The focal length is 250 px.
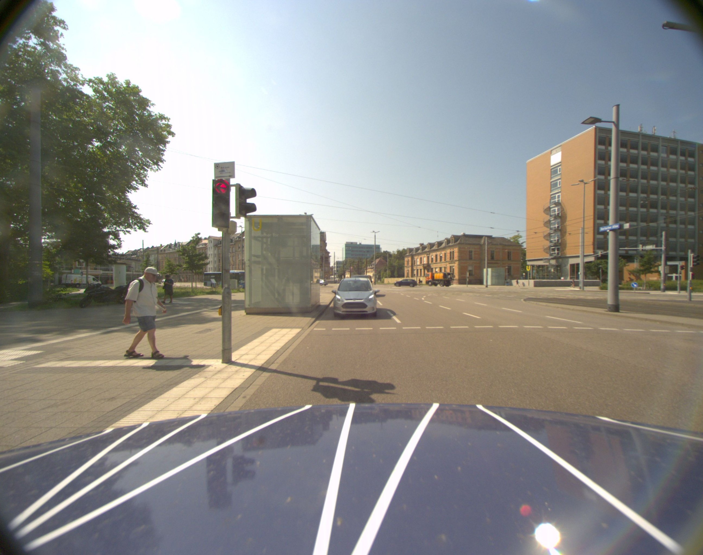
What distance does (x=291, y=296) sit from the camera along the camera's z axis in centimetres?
1043

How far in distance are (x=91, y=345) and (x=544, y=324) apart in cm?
1358

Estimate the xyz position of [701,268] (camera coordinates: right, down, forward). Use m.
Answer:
(70.24, -2.36, 49.75)

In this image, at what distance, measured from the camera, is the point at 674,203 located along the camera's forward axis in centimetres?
6517

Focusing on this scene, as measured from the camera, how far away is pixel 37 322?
29.4ft

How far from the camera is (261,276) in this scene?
1040cm

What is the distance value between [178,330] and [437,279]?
51.7 meters

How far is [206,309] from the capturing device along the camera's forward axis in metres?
13.1

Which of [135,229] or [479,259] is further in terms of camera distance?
[479,259]

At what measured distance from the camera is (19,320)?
929 centimetres

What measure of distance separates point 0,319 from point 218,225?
12.8m

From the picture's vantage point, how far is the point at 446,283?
172 ft

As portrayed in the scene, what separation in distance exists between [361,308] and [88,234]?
16487mm

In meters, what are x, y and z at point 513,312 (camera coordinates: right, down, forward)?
(7.56, 1.51, 11.60)

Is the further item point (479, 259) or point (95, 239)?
point (479, 259)

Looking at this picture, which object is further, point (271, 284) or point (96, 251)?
point (96, 251)

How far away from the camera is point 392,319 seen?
31.2ft

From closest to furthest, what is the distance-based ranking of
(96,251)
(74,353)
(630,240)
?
(74,353), (96,251), (630,240)

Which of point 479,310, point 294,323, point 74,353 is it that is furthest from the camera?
point 479,310

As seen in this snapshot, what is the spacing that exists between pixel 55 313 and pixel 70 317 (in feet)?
6.08

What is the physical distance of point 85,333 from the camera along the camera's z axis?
754 cm

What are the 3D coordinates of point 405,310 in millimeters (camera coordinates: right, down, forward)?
(2622, 1509, 12262)

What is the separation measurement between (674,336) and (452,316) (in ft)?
19.2
